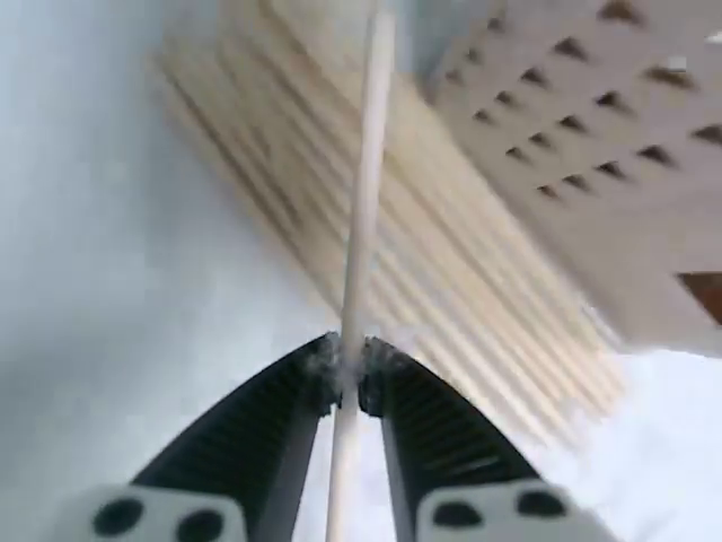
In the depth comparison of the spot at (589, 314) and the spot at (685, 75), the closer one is the spot at (685, 75).
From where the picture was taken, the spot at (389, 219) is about 18.5 centimeters away.
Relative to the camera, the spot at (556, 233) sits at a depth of 17.8 centimeters.
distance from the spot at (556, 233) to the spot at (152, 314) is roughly 14.1 centimeters
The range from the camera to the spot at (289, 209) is 17.8 centimeters.
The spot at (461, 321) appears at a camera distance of 18.8 centimeters.
